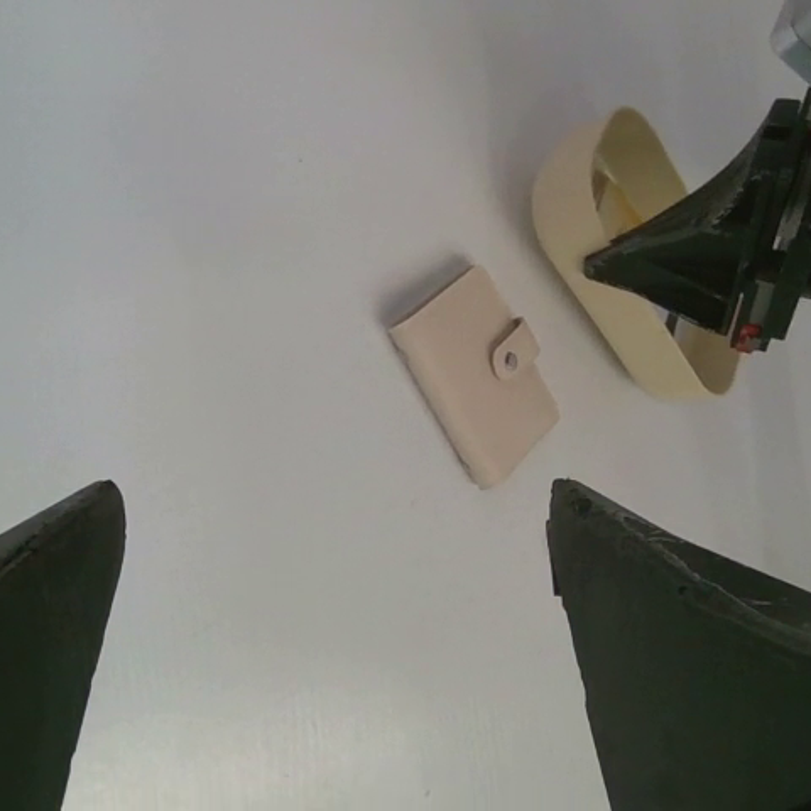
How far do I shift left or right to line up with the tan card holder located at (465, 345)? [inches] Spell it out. Three inches right
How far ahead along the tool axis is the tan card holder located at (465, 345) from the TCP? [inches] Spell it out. Eight inches
